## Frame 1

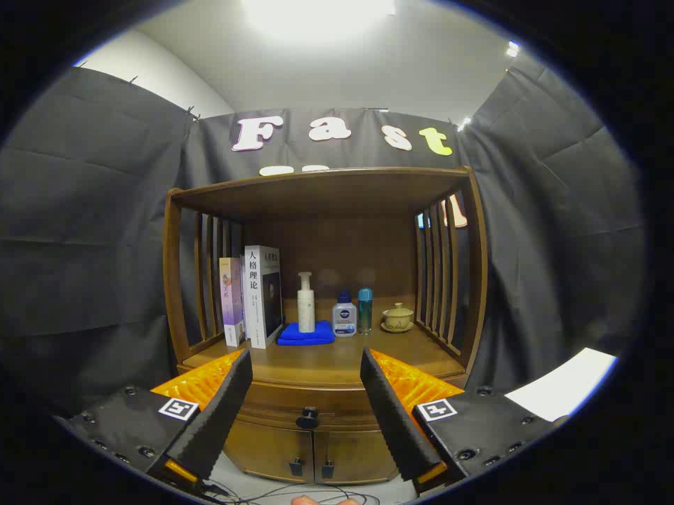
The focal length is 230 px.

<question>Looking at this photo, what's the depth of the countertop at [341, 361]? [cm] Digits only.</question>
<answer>39.7</answer>
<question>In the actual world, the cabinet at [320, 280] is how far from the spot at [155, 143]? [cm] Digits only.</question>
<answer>114.4</answer>
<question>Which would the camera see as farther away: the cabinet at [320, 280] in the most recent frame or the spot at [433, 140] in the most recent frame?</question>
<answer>spot at [433, 140] in the most recent frame</answer>
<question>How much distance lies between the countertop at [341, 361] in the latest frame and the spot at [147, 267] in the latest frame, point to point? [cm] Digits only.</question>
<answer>83.6</answer>
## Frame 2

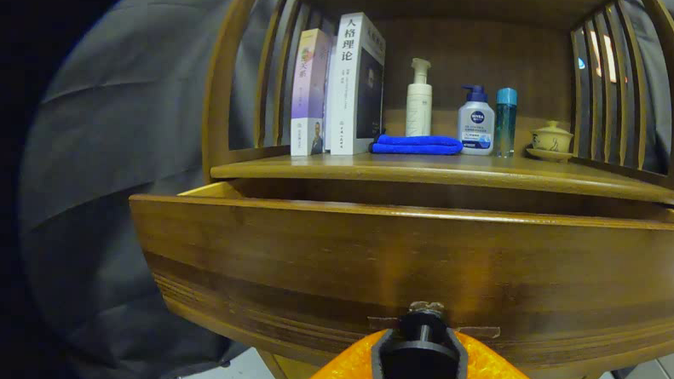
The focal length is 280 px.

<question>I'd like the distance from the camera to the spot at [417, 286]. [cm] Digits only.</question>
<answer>12.9</answer>
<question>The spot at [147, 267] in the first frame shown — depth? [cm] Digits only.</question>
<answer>68.4</answer>
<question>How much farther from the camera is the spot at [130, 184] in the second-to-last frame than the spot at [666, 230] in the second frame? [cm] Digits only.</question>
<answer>58.9</answer>
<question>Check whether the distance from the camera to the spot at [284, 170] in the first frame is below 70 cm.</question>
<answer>No.</answer>
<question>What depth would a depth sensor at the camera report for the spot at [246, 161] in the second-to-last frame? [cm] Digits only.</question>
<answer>103.1</answer>
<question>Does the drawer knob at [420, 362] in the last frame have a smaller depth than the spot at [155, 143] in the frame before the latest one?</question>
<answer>Yes.</answer>
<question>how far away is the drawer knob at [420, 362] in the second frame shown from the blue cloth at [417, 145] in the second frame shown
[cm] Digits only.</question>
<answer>34.8</answer>
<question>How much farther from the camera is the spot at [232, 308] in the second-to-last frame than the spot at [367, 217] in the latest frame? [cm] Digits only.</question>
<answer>31.6</answer>
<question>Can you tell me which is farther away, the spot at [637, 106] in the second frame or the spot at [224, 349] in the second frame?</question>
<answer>spot at [224, 349] in the second frame</answer>
